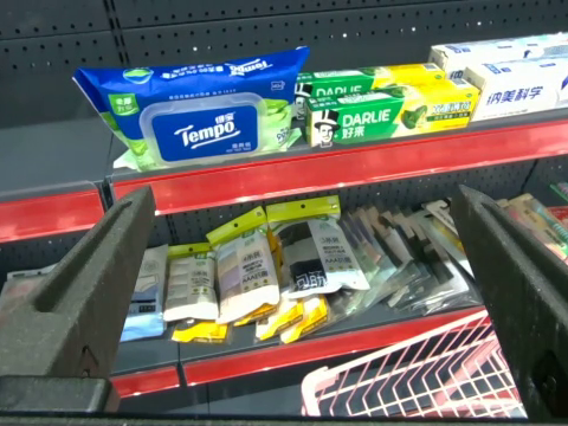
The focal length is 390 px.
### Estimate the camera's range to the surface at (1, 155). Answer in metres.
0.431

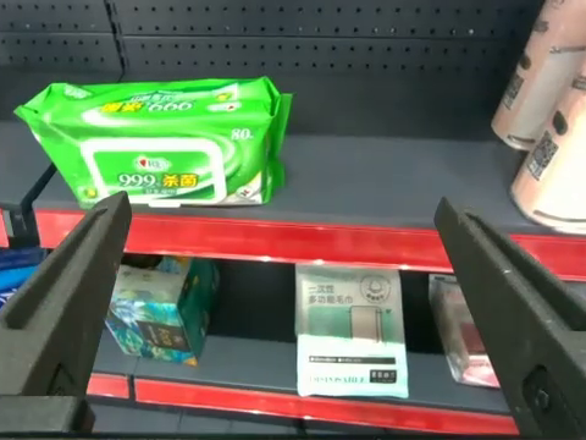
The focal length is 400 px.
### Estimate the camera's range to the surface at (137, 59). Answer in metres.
0.550

